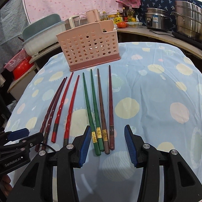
**Question:** Give me the depth of the spot at pixel 164,112.
[a] 22.8 cm [b] 55.5 cm [c] 35.6 cm [d] 14.6 cm
**Answer:** d

**Question:** Which has the lower depth value, the white-and-blue basin at 43,35 or the spot at pixel 57,43?
[a] the white-and-blue basin at 43,35 [b] the spot at pixel 57,43
**Answer:** a

**Question:** Find the distance between the holder at 89,46 and the camera.
[a] 186.5 cm [b] 26.4 cm [c] 50.7 cm [d] 97.2 cm
**Answer:** b

